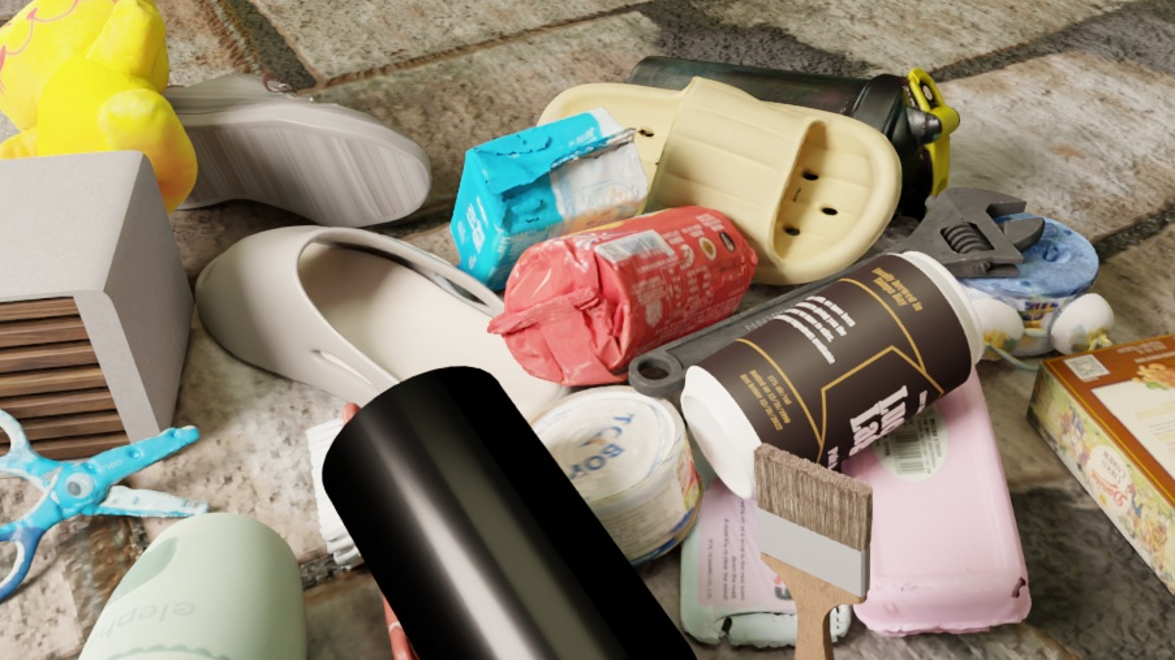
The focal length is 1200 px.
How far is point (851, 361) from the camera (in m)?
0.51
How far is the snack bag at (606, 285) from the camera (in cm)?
63.5
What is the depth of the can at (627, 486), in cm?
55.8
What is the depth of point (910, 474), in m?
0.56
